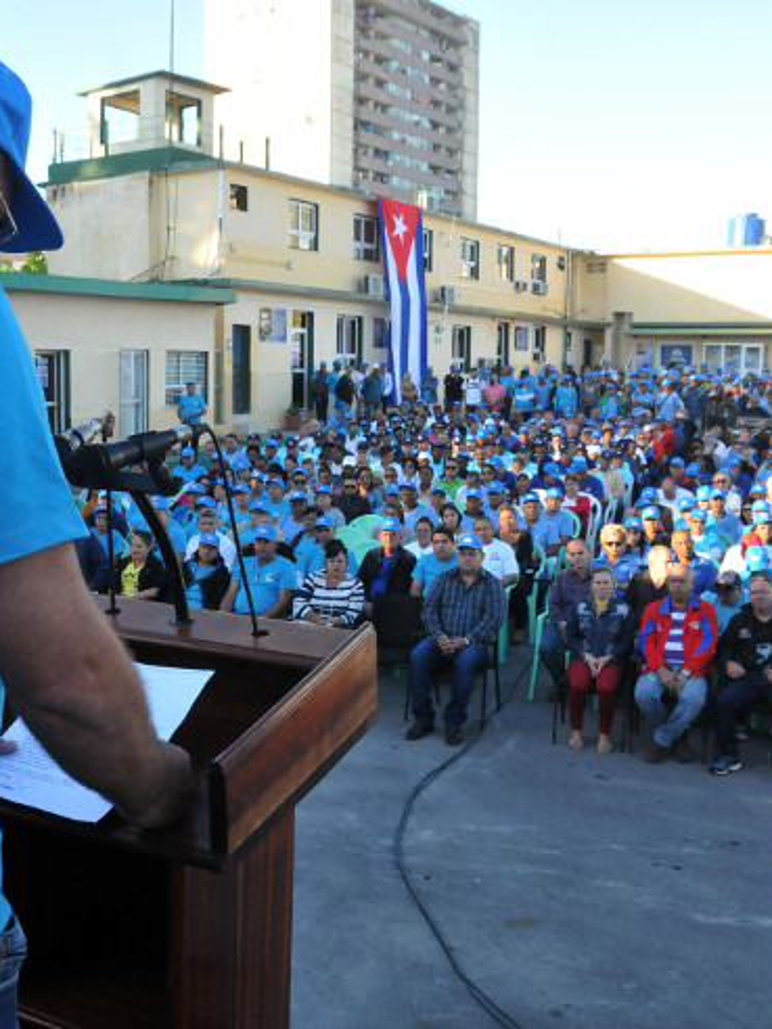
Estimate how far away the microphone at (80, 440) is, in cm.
167.1
